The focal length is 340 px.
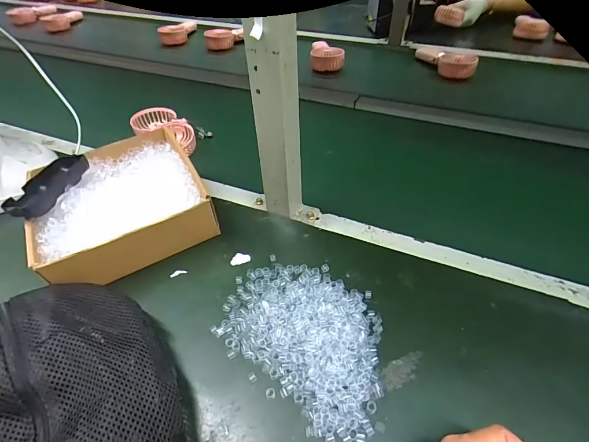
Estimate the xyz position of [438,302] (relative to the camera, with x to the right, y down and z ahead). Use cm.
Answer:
(16.0, 9.1, 37.7)

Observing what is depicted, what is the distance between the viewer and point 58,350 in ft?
0.988

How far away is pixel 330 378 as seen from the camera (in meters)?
0.321

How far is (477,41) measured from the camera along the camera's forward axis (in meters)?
1.081

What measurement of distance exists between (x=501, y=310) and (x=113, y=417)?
0.383 meters

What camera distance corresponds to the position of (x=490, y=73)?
790mm

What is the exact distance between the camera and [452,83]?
886 millimetres

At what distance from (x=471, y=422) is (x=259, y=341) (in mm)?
211

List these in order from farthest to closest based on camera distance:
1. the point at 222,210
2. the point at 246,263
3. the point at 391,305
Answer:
1. the point at 222,210
2. the point at 246,263
3. the point at 391,305

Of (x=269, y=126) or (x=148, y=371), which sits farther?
(x=269, y=126)

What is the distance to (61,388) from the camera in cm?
28.3

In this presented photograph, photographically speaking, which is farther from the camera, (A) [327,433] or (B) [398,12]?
(B) [398,12]

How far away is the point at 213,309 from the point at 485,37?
117.2 cm

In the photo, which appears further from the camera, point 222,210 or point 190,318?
point 222,210

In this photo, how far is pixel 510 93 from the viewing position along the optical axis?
73.5 cm

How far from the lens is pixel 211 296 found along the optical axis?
405 mm

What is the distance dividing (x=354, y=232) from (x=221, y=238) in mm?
186

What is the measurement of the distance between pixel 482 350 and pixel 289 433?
209 millimetres

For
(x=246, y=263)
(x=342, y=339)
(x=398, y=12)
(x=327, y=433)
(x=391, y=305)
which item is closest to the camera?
(x=327, y=433)

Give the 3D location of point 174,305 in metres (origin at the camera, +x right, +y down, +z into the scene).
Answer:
(-0.141, 0.100, 0.399)

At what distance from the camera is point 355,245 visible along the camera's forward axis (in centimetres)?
45.0

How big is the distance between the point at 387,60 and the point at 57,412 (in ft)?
3.675

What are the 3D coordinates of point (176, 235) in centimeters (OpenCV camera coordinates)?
(-14.9, 1.9, 42.7)
